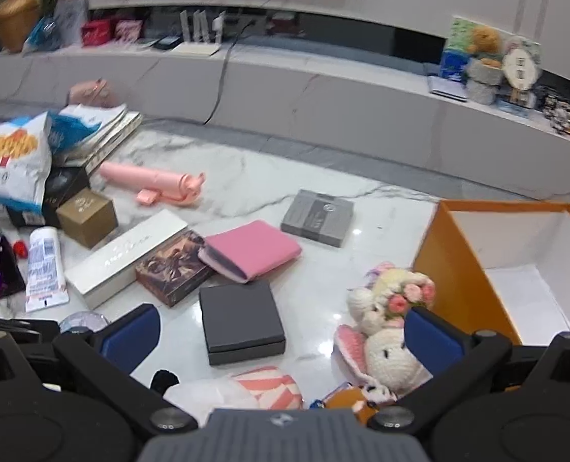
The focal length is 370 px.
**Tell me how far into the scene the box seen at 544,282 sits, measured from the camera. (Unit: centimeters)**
43.9 cm

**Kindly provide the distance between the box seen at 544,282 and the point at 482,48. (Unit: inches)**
46.4 in

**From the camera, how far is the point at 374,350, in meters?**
0.336 m

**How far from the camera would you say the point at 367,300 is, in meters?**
0.357 m

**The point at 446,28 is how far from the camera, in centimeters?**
127.4 cm

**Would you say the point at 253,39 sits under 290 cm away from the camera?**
yes

